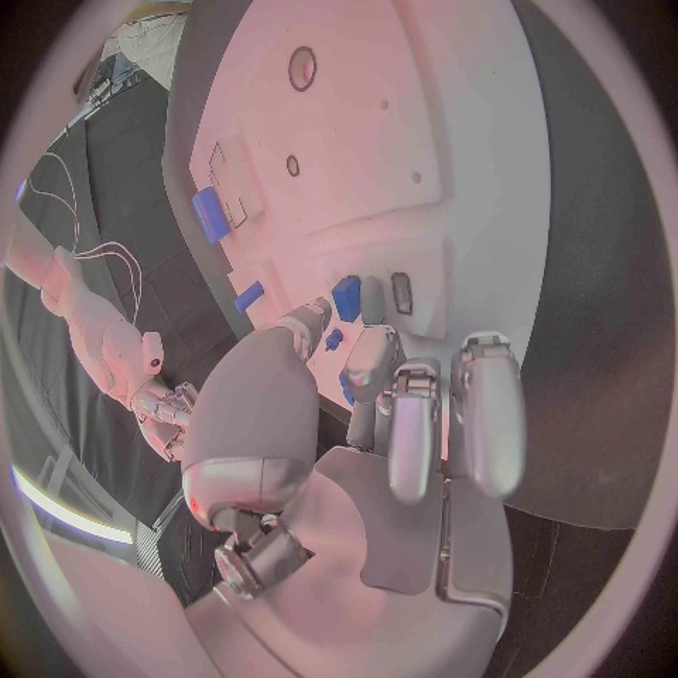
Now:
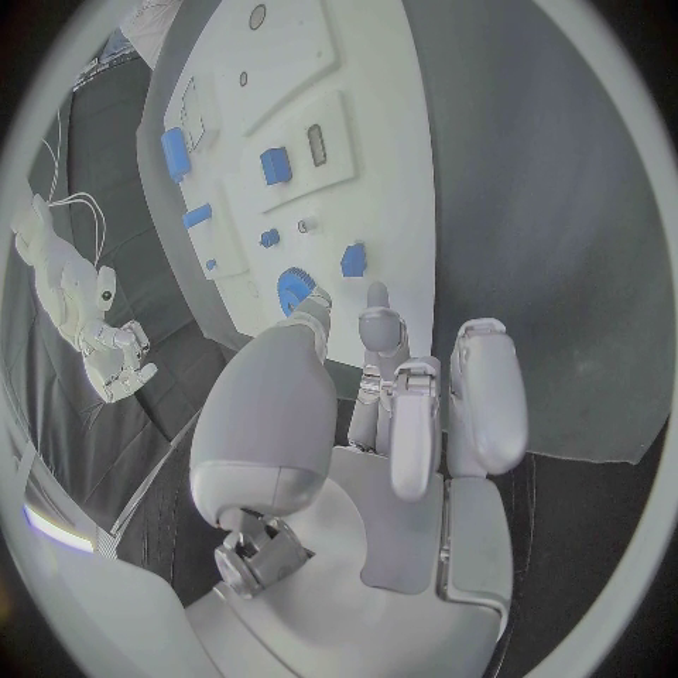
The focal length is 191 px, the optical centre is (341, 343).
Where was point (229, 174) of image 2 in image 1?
[281, 260]
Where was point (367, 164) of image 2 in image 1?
[458, 326]
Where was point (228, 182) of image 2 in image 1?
[279, 267]
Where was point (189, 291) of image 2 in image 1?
[233, 321]
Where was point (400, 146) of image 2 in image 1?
[498, 324]
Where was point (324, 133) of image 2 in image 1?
[413, 284]
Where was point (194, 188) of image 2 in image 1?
[236, 250]
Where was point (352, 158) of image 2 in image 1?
[444, 323]
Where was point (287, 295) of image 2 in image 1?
[351, 388]
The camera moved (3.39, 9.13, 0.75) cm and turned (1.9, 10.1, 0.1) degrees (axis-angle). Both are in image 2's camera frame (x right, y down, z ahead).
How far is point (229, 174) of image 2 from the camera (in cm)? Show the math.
In image 1: (281, 260)
Lens distortion: too large to triangulate
Depth by eye ≈ 16.2 cm
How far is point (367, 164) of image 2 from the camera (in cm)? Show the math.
In image 1: (458, 326)
Lens distortion: too large to triangulate
Depth by eye ≈ 10.7 cm
